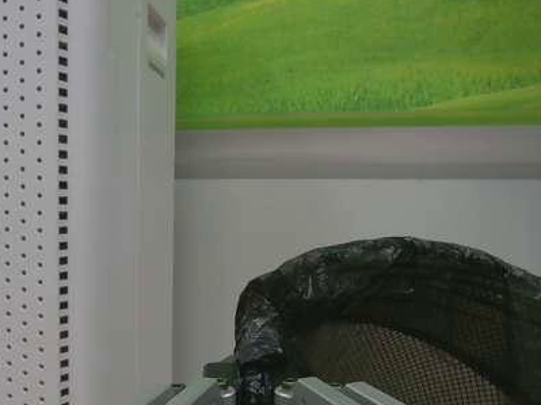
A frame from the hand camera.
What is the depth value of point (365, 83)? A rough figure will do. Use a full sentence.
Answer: The estimated depth of point (365, 83) from the camera is 90 cm.
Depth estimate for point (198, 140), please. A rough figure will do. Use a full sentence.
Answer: The distance from the camera to point (198, 140) is 93 cm.
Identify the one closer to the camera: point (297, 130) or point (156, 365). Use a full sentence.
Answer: Of point (297, 130) and point (156, 365), the one in front from the camera's view is point (156, 365).
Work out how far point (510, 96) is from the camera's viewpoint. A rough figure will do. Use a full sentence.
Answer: The depth of point (510, 96) is 88 cm.
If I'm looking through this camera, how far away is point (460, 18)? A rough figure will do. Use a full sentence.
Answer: The distance between the lens and point (460, 18) is 89 cm.
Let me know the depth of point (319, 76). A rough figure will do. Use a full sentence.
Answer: Point (319, 76) has a depth from the camera of 91 cm.
